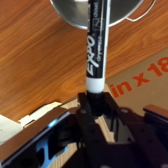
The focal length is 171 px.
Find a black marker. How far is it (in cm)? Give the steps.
Location: (96, 48)
Edges: (86, 57), (106, 58)
Apparent size = √((106 - 86)² + (58 - 57)²) = 20 px
True size ≈ 1.6 cm
Distance = focal length × true size / apparent size = 171 × 1.6 / 20 = 13.7 cm
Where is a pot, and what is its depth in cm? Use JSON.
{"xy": [73, 13], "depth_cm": 18.2}
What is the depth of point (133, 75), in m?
0.297
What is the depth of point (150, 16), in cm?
24.3
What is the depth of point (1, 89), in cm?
30.6
